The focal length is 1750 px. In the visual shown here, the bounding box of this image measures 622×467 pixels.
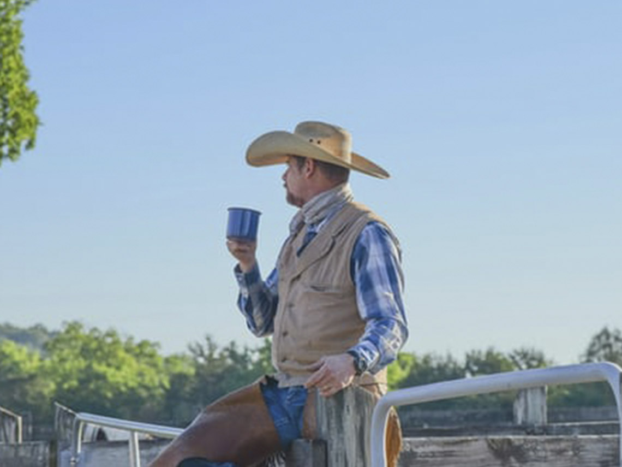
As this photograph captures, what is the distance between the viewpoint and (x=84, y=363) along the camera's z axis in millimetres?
40281

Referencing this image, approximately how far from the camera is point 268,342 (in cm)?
3128

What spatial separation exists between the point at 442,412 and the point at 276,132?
45.0ft

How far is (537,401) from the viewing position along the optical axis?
11906mm

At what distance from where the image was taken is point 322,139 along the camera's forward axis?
17.8 feet

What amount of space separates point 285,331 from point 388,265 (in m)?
0.39

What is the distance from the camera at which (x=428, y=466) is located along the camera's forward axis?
22.5 ft

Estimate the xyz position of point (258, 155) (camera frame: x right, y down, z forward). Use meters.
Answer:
(-0.17, -0.25, 5.55)

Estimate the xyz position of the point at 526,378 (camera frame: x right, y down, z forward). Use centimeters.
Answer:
(48, 32, 393)

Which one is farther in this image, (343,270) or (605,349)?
(605,349)

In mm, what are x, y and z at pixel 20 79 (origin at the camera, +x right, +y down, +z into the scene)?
(-5042, -2670, 30344)

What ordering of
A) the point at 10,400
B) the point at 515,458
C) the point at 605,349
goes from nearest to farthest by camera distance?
the point at 515,458, the point at 605,349, the point at 10,400

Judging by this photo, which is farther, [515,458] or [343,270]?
[515,458]

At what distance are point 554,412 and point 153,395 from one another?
11869 mm

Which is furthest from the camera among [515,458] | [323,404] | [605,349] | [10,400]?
[10,400]

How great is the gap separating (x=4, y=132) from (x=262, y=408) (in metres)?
25.1

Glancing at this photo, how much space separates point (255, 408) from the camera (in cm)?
515

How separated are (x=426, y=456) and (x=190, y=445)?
194 centimetres

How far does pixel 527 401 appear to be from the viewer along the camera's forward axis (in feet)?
39.5

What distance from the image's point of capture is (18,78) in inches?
1193

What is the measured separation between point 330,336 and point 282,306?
0.70 ft

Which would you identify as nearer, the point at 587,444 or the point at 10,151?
the point at 587,444

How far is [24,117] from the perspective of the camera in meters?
29.8
